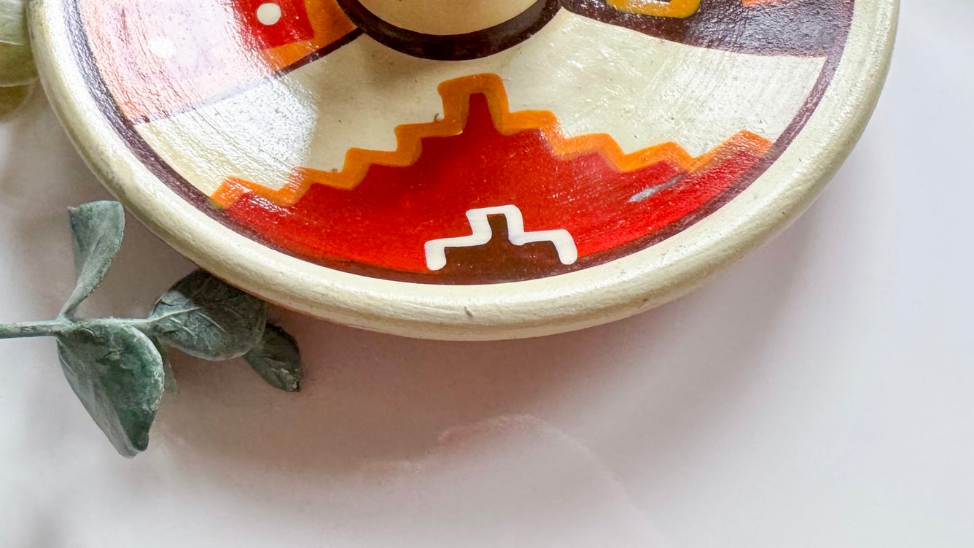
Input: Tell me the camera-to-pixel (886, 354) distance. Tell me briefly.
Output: The depth of pixel (886, 354) is 0.235 metres.
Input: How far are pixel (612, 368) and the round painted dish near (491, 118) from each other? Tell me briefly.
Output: The distance from pixel (612, 368) to the round painted dish near (491, 118) is 0.036 metres.
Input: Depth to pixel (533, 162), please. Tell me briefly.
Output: From where the picture was taken, pixel (533, 162) is about 0.237 metres away.
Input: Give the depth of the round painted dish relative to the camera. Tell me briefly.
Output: The camera is separated from the round painted dish by 0.242 metres.
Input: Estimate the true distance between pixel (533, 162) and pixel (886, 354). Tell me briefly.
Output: The Euclidean distance from pixel (533, 162) to pixel (886, 354) measures 0.051 metres.
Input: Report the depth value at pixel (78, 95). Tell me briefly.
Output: Pixel (78, 95) sits 0.237 metres from the camera.
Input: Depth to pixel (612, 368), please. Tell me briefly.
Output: Pixel (612, 368) has a depth from the camera of 0.235 metres.
